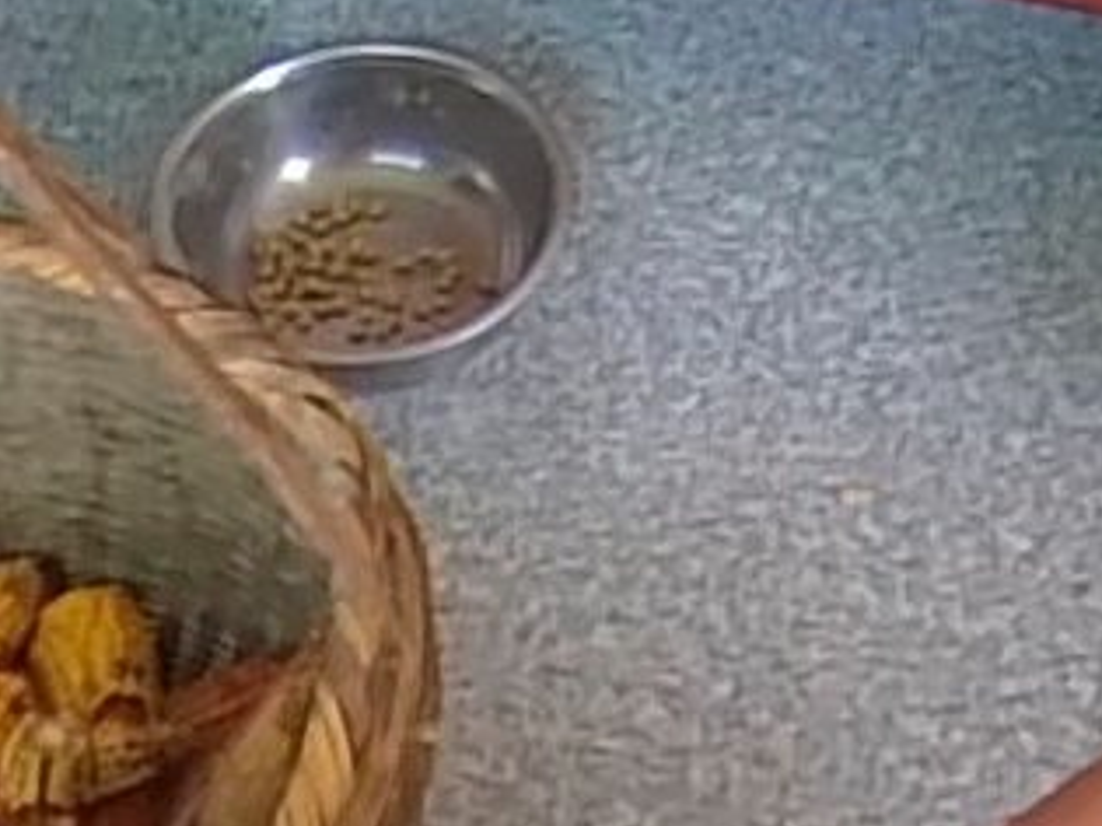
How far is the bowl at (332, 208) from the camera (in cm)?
111.2
